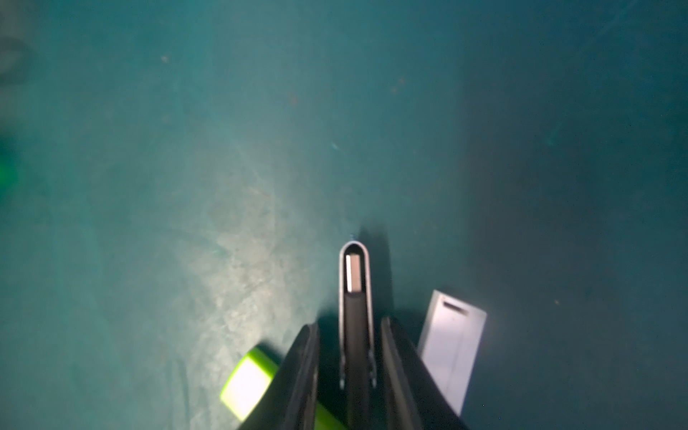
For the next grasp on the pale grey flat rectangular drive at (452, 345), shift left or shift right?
For the pale grey flat rectangular drive at (452, 345), it's right.

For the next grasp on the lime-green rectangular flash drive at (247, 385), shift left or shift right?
For the lime-green rectangular flash drive at (247, 385), it's left.

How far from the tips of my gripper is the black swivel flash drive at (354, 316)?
Looks like 0.013 m.

